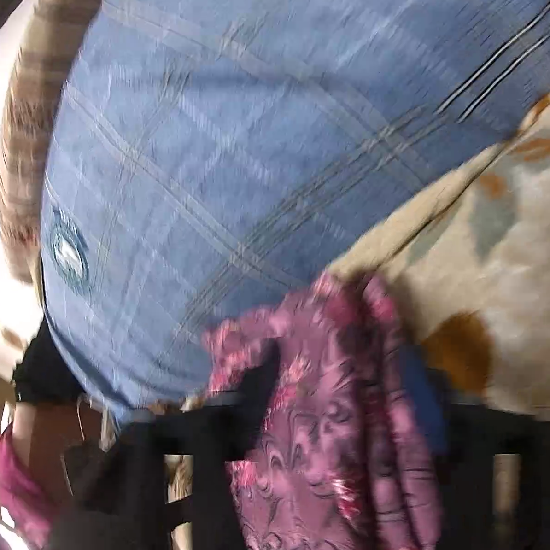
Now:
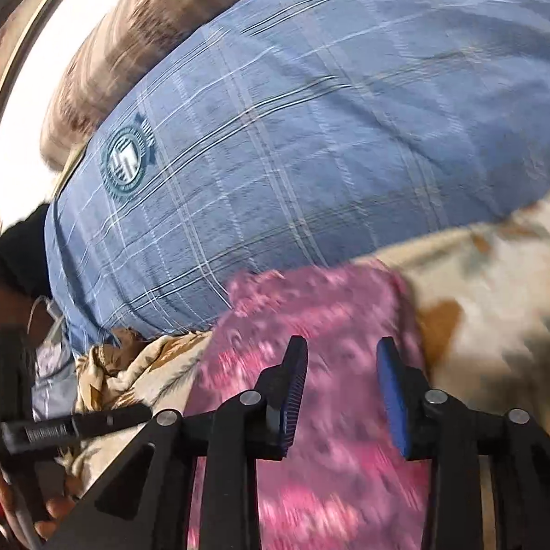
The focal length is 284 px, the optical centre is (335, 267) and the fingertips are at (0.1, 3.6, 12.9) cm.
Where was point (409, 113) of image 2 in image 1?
[298, 44]
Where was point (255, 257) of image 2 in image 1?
[219, 305]
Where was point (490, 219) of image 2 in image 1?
[495, 141]
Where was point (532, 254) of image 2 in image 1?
out of view
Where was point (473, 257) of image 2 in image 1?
[483, 210]
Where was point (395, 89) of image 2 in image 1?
[266, 24]
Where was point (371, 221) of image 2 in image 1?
[322, 212]
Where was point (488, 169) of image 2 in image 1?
[459, 67]
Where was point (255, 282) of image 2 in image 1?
[217, 342]
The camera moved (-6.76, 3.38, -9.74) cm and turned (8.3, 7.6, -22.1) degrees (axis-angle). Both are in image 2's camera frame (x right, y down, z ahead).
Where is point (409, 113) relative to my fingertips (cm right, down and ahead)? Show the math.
Match in image 1: (298, 44)
Lens distortion: large, but it has little effect on this depth
Corrected for the turn = (298, 44) rotated by (-8.3, -7.6, 22.1) degrees = (338, 98)
Shift in x = 338 - 409 = -71 px
Pixels from centre = 338 - 335 = 3 px
Depth = (focal length * move right - pixels from centre * move ahead) / shift = (284 * (-6.76) - 3 * (-9.74)) / (-71) = (-1919.84 - (-29.22)) / (-71) = -1890.62 / (-71) = 26.6 cm
Right of the camera ~ 8.0 cm
Down from the camera ~ -16.6 cm
Offset = (right, down, depth) - fingertips = (8.0, -16.6, 26.6) - (0.1, 3.6, 12.9) = (7.9, -20.2, 13.7) cm
Between the fingers? no
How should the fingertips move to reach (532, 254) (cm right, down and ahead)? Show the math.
Match in image 1: out of view, so can't triangulate
Depth by eye ~ 21.9 cm
Right of the camera ~ 18.5 cm
Down from the camera ~ -1.2 cm
Offset = (right, down, depth) - fingertips = (18.5, -1.2, 21.9) - (0.1, 3.6, 12.9) = (18.4, -4.8, 9.0) cm
Between the fingers? no
